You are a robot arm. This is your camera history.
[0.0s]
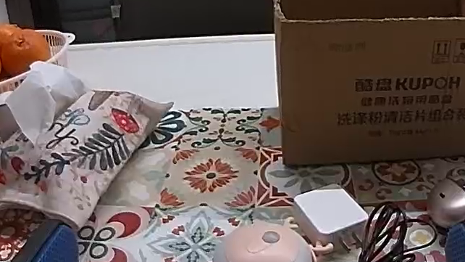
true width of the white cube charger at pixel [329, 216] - 6.1 cm
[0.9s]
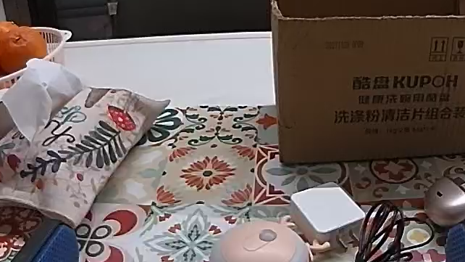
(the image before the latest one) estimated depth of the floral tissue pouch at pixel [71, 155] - 37.0 cm
